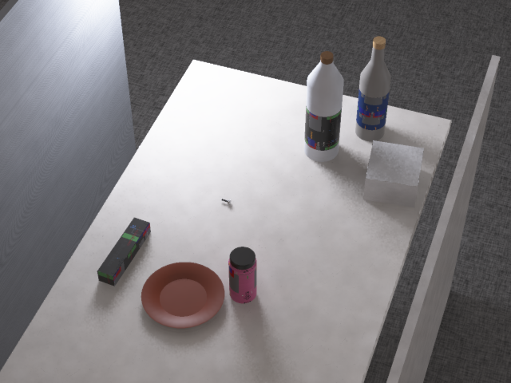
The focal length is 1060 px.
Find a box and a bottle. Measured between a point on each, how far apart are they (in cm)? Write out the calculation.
Box: at (124, 251), depth ≈ 244.5 cm
Bottle: at (323, 110), depth ≈ 256.6 cm
Offset in the image plane ≈ 57.3 cm
Depth offset = 256.6 - 244.5 = 12.1 cm
Total distance = √(offset in the image plane² + depth offset²) = √(57.3² + 12.1²) = 58.6 cm
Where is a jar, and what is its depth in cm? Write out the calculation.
Pixel: (243, 274)
Opposite edges: (229, 274), (256, 274)
Apparent span = 256 - 229 = 27 px
Real span ≈ 5.9 cm
Depth = focal length × real span / apparent span = 1060 × 5.9 / 27 = 231.6 cm
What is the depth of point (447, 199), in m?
2.29
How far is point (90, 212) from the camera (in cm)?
311.7
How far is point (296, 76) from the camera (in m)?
4.00
